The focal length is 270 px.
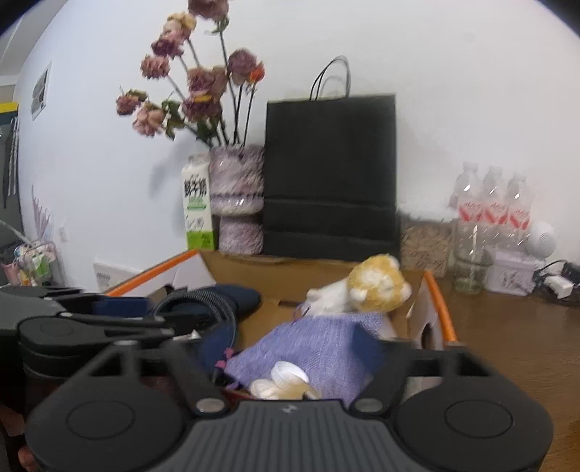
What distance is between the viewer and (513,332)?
269mm

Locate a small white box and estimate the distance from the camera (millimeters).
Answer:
[511,272], 367 millimeters

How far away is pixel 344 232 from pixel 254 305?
228mm

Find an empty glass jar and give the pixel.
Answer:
(471, 268)

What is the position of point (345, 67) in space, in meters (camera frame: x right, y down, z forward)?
(0.121, -0.431, 0.476)

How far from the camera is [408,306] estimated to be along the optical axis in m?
0.323

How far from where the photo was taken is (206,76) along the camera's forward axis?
0.377 metres

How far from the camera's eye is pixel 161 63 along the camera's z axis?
41.1 cm

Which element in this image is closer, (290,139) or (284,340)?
(284,340)

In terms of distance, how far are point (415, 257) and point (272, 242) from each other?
0.281 m

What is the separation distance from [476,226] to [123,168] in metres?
1.067

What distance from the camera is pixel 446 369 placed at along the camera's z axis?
68mm

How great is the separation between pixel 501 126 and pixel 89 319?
0.709 m

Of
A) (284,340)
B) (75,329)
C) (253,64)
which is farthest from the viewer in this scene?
(253,64)

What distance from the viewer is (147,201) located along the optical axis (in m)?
0.799

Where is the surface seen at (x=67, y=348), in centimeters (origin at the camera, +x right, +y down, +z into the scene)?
(-9.3, 3.6, 8.0)

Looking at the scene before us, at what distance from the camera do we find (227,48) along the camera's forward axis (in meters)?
0.540

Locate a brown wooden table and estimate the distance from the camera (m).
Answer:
(508, 344), 0.249 m

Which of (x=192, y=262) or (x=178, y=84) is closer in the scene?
(x=192, y=262)

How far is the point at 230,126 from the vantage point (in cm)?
51.8
